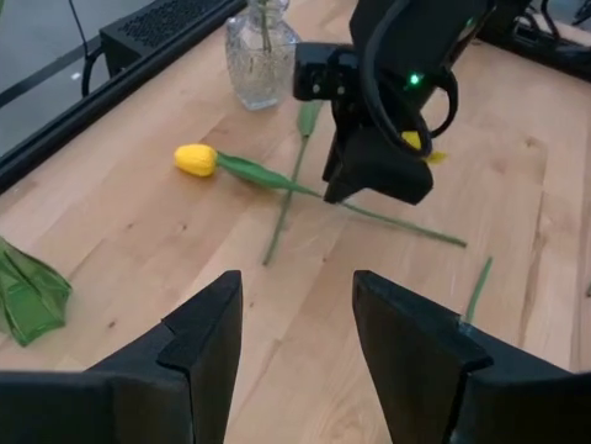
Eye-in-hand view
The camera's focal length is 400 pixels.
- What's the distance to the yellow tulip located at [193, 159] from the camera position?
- approx. 39.9cm
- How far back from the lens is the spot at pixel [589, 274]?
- approx. 44.3cm
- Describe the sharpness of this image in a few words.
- Slightly soft, low resolution
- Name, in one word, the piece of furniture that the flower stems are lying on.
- Table
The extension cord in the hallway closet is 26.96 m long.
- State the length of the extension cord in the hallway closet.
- The extension cord in the hallway closet is 26.96 m long.
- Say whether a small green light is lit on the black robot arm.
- Yes, a small green light is lit on the black robot arm.
